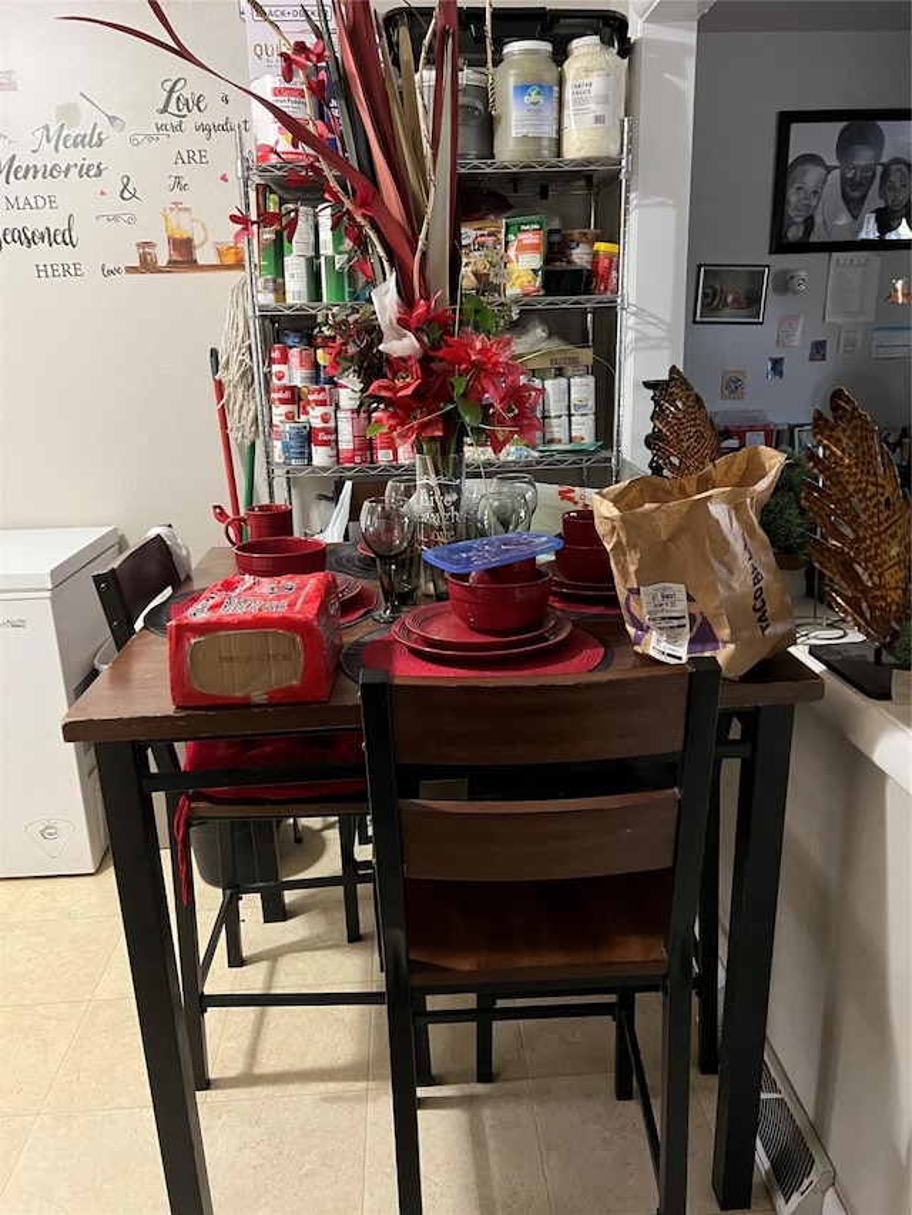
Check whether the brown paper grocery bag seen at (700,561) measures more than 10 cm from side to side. Yes
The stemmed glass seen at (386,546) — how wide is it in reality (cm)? 7.2 cm
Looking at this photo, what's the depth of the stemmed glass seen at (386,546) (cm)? 194.4 cm
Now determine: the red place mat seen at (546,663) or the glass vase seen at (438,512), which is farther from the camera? The glass vase
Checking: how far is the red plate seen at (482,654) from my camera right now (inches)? 66.1 in
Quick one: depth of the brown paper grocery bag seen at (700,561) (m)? 1.570 m
